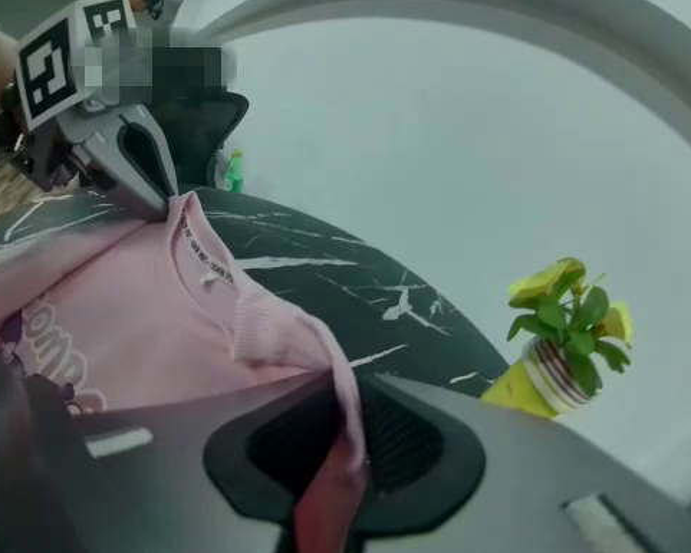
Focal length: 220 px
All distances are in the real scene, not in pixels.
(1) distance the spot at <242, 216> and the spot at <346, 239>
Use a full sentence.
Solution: The distance from the spot at <242, 216> to the spot at <346, 239> is 6.9 in.
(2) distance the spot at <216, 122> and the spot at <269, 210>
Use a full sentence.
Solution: The distance from the spot at <216, 122> to the spot at <269, 210> is 23.6 in.
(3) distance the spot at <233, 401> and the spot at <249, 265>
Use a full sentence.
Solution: The distance from the spot at <233, 401> to the spot at <249, 265> is 7.4 in.
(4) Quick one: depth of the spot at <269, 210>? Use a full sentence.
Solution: The spot at <269, 210> lies at roughly 14.0 in from the camera.
